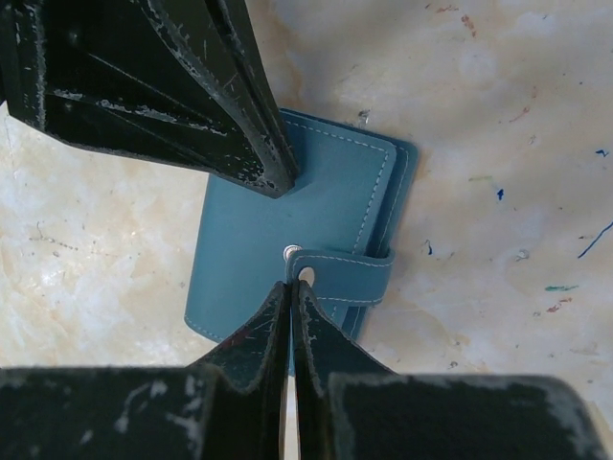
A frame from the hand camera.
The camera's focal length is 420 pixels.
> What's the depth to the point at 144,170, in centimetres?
19.6 centimetres.
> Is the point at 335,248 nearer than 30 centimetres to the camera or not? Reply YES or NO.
YES.
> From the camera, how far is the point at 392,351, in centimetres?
18.7 centimetres.
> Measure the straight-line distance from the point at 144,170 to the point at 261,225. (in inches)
2.7 inches.
